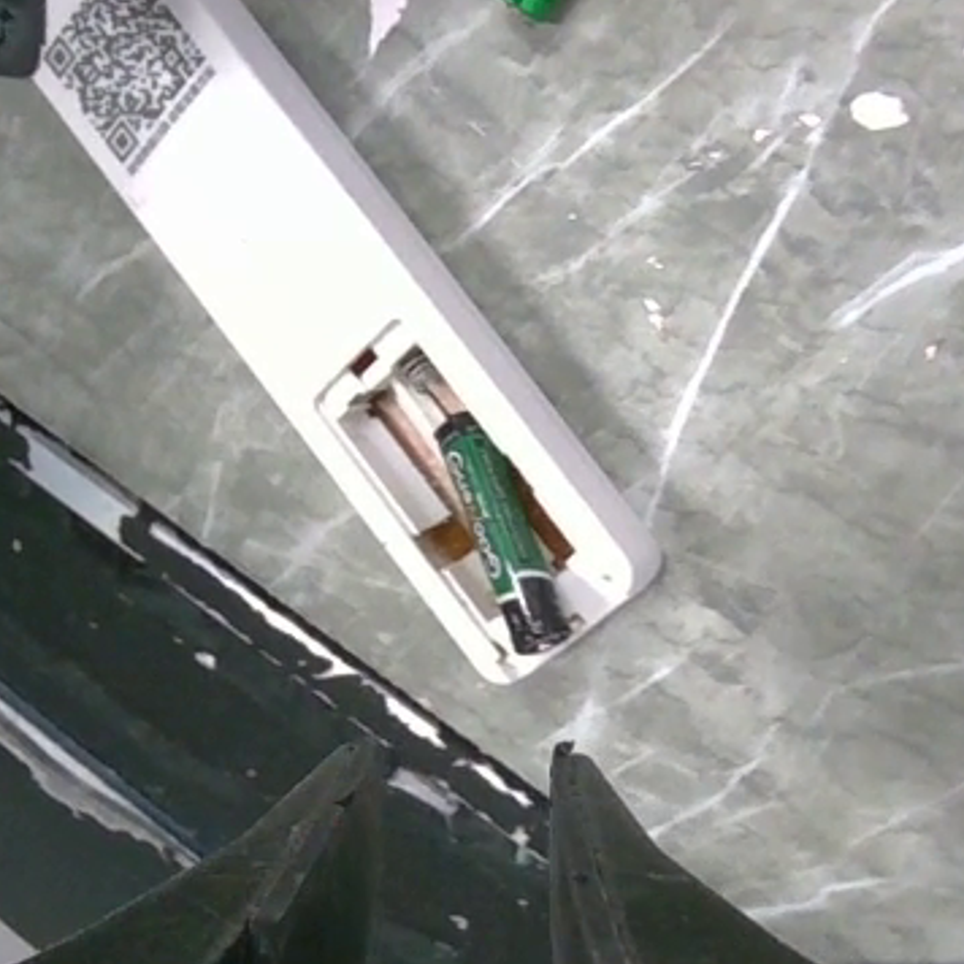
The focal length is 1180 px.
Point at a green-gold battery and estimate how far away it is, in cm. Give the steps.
Position in the image: (513, 556)
Edges: (459, 415), (548, 647)
Span in the image = √((548 − 459)² + (647 − 415)²) = 248 px
True span ≈ 4.3 cm
Distance from the camera = focal length × true span ÷ span in the image = 1180 × 4.3 ÷ 248 = 20.5 cm
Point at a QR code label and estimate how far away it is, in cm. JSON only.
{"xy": [128, 63], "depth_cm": 20.5}
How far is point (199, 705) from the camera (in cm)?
25.9
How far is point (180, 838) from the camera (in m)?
0.27
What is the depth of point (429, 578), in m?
0.21
